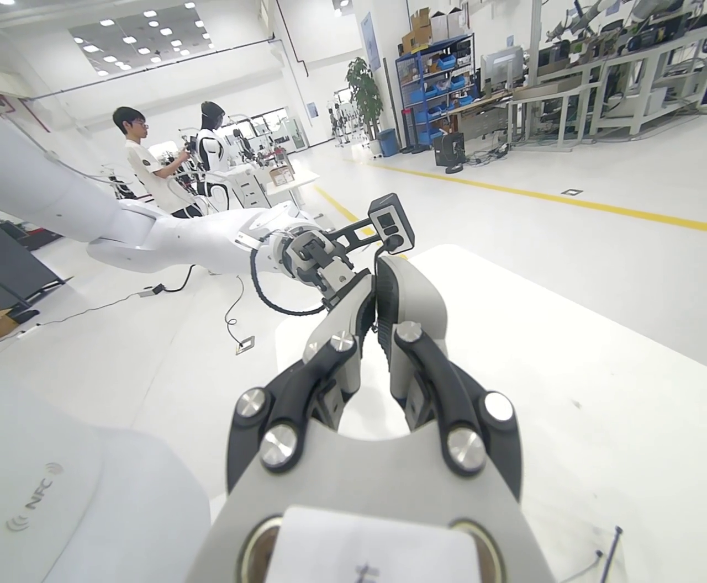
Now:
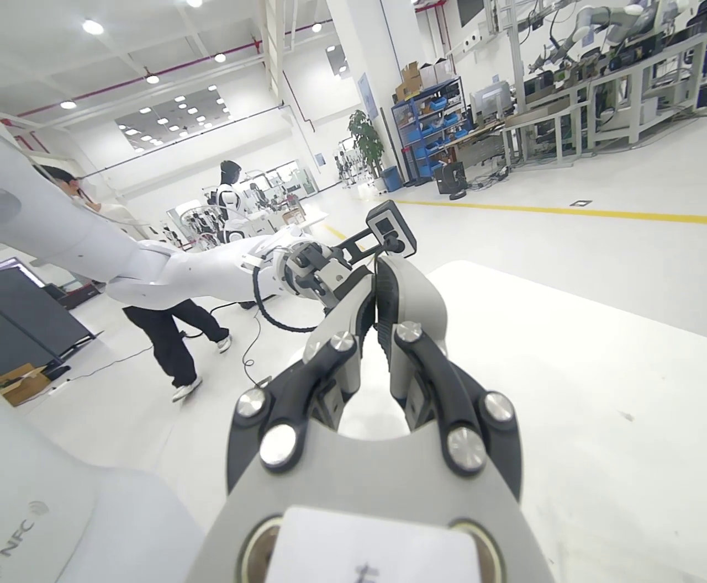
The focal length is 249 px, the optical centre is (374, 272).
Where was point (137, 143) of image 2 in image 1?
[99, 64]
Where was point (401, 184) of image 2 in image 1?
[398, 150]
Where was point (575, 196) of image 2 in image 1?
[568, 184]
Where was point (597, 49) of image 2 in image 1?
[620, 23]
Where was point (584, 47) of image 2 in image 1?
[607, 17]
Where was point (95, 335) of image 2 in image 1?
[64, 281]
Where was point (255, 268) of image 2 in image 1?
[253, 250]
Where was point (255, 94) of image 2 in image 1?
[241, 21]
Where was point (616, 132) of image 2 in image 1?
[620, 121]
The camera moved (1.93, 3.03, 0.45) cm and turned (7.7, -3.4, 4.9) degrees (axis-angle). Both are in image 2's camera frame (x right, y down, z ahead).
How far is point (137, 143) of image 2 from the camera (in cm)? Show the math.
In image 1: (99, 64)
Lens distortion: small
Without the rotation = (99, 64) rotated by (-7.7, 3.4, -4.9) degrees = (138, 144)
Parallax in x = 138 - 137 = 1 px, too small to triangulate
Estimated depth ≈ 552.4 cm
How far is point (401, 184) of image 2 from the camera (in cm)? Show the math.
In image 1: (398, 150)
Lens distortion: small
Without the rotation = (398, 150) rotated by (-7.7, 3.4, -4.9) degrees = (403, 186)
Parallax in x = 403 - 401 = 2 px, too small to triangulate
Estimated depth ≈ 514.4 cm
